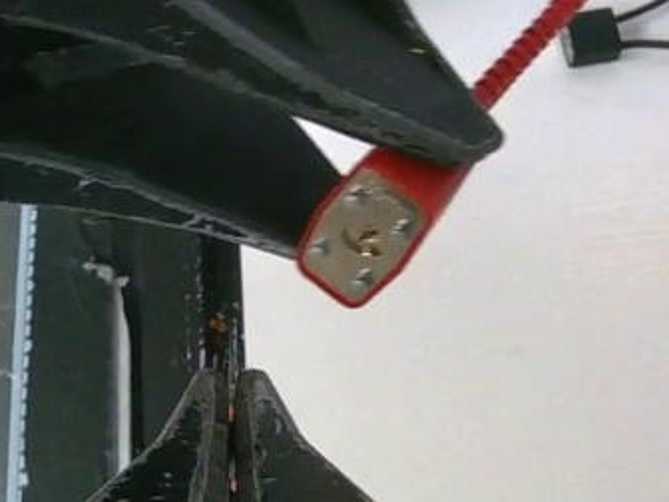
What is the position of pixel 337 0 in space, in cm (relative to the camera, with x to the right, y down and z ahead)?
(0.0, -4.8, 16.7)

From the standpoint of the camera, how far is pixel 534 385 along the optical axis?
0.50 metres

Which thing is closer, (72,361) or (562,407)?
(562,407)

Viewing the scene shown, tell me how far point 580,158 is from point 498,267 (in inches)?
3.53

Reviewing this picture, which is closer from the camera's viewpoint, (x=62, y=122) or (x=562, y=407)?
(x=62, y=122)

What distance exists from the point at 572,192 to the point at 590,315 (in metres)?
0.08

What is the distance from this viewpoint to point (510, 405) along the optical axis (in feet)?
1.62

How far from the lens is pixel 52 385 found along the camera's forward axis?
528 mm

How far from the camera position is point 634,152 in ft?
1.81

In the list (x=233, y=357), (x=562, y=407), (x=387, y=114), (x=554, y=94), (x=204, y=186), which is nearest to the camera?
(x=387, y=114)

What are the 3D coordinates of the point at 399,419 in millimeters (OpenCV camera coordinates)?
(36, 97, 498)

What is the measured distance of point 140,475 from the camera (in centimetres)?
9.5

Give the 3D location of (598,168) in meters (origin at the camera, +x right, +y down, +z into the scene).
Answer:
(0.160, -0.050, 0.551)

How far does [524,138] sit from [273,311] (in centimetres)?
19.4

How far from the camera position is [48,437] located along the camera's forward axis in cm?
51.4

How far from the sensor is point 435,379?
50.6cm

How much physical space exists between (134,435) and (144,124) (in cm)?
37.1

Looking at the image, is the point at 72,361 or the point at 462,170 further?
the point at 72,361

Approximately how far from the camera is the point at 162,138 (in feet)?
0.59

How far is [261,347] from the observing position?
1.738ft

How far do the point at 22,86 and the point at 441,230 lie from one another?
1.300 ft

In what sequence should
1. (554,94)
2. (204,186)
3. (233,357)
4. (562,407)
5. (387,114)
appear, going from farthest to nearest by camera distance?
(554,94), (233,357), (562,407), (204,186), (387,114)

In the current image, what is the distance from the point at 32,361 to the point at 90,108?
1.322 feet
